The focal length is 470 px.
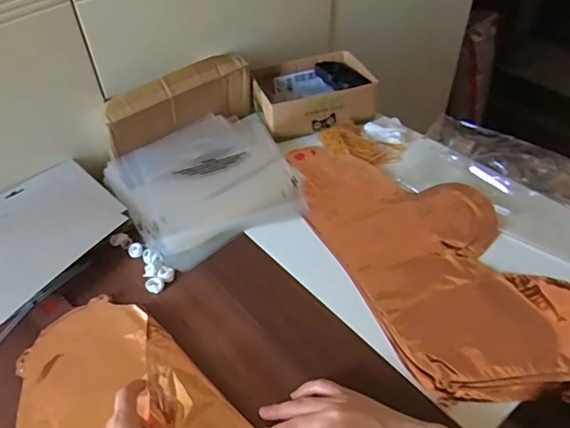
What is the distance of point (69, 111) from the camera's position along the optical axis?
2.273 ft

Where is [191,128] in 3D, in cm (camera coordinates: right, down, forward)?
(-15.2, -13.8, 74.8)

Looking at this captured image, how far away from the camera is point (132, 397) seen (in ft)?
1.350

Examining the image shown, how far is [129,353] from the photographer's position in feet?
1.653

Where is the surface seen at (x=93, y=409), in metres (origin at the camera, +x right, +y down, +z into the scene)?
(-0.197, 0.200, 0.466)

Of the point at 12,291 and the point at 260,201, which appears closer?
the point at 12,291

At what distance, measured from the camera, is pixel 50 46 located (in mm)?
651

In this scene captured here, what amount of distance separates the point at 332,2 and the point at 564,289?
60.6cm

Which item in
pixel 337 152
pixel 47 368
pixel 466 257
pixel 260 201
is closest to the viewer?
pixel 47 368

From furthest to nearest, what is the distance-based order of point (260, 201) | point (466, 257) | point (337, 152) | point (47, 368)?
point (337, 152), point (260, 201), point (466, 257), point (47, 368)

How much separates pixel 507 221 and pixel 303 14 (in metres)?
0.494

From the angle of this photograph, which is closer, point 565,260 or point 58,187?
point 565,260

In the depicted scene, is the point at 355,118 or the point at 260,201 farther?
the point at 355,118

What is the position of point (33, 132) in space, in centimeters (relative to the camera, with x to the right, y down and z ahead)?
(-37.5, -12.1, 66.9)

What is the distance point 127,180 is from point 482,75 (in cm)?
160.5

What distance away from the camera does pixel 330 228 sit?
636 mm

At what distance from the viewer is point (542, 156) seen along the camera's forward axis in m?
0.687

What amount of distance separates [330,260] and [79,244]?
1.082 feet

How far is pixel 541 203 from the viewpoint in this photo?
64.6cm

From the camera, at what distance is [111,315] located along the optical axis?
53.1 cm

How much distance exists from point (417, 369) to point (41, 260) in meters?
0.465

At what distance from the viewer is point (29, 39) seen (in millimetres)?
630

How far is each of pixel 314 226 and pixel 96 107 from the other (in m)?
0.388
